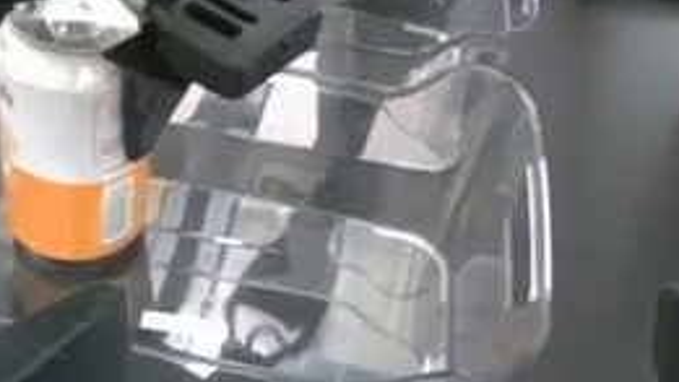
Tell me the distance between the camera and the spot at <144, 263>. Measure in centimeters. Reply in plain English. The spot at <144, 263> sits 40.5 cm from the camera.
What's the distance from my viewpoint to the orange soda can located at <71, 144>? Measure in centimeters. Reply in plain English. Relative to the camera, the orange soda can located at <71, 144> sits at a depth of 34.0 cm.
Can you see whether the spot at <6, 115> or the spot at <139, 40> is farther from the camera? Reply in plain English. Of the spot at <6, 115> and the spot at <139, 40>, the camera is farther from the spot at <6, 115>.
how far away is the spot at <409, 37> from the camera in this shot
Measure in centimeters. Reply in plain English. The distance between the lens and the spot at <409, 37> is 58.4 cm.
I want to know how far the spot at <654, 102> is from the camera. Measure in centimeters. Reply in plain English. The scene depth at the spot at <654, 102> is 58.5 cm.
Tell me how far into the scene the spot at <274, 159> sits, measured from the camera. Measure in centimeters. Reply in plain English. The picture puts the spot at <274, 159> at a depth of 47.2 cm.
